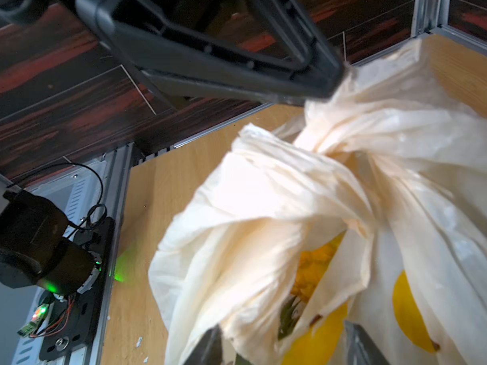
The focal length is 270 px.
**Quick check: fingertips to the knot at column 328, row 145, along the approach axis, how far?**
about 23 millimeters

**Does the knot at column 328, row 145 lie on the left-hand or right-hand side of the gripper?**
right

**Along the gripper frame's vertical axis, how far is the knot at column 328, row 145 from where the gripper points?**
up 60 millimeters

